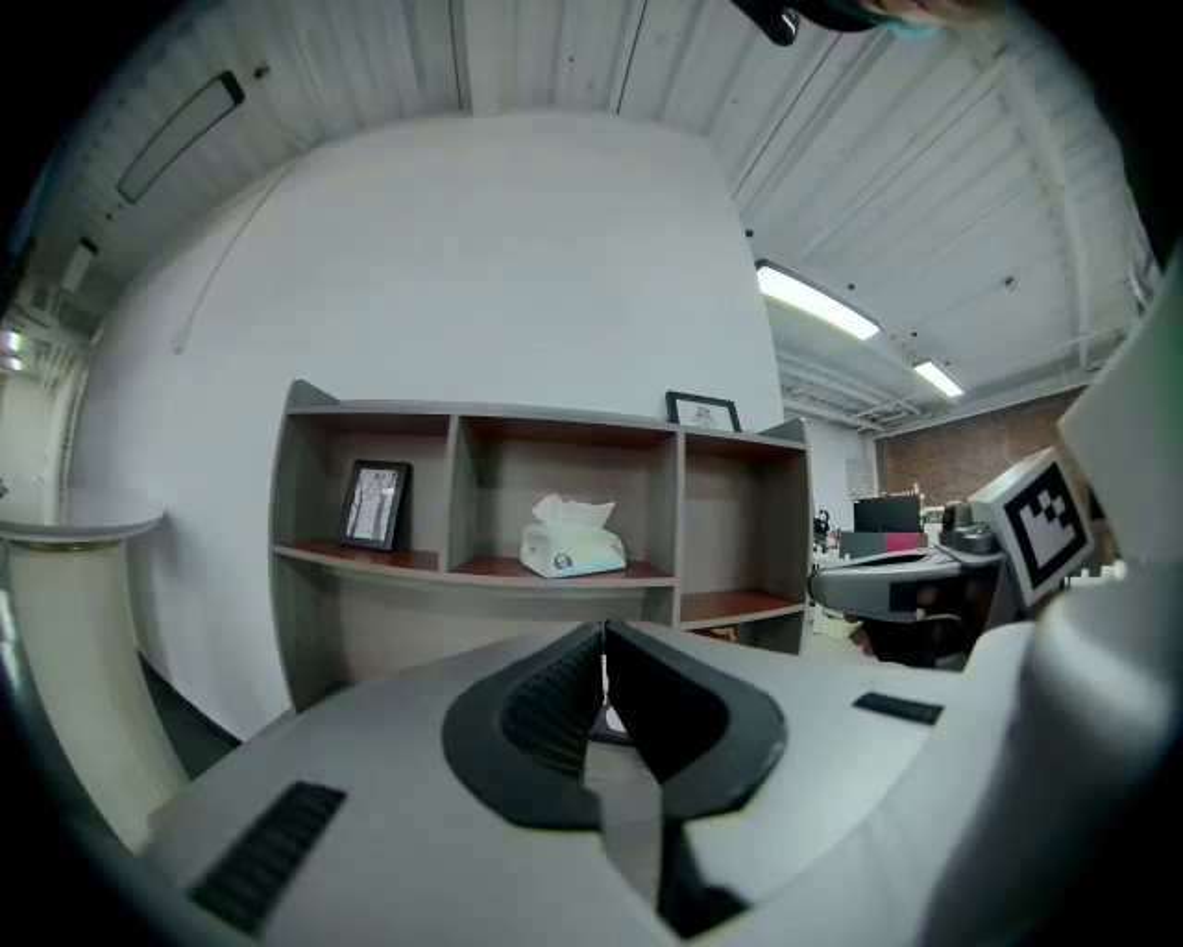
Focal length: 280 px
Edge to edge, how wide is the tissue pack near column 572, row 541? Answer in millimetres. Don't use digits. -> Ninety-eight millimetres
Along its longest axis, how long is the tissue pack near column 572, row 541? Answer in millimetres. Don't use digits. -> One hundred thirty-seven millimetres
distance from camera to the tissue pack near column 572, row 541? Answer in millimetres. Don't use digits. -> Three hundred fifty-four millimetres
